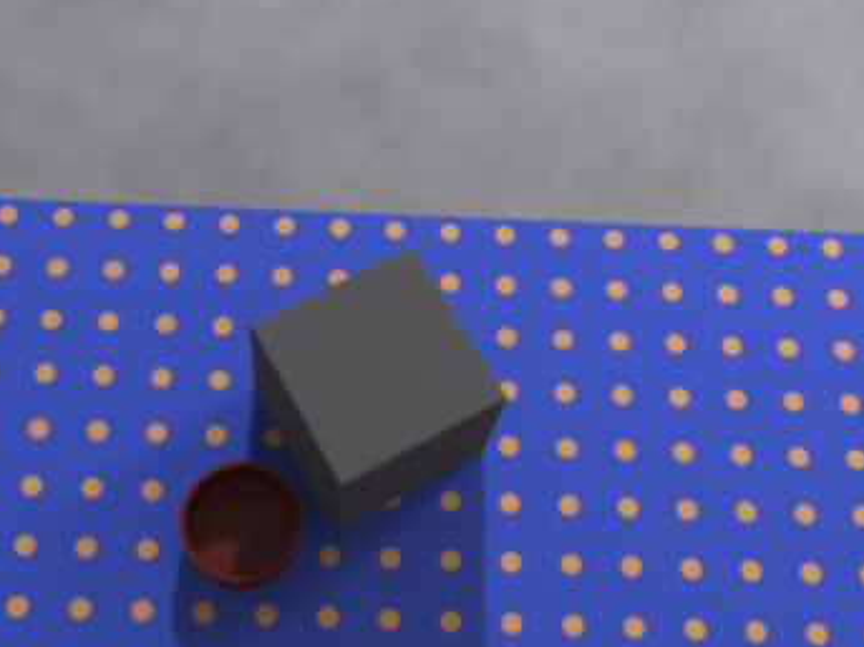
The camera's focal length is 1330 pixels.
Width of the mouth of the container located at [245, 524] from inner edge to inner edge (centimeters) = 3.5 cm
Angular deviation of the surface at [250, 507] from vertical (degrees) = 90 degrees
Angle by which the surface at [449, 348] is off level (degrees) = 0 degrees
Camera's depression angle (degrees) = 67 degrees
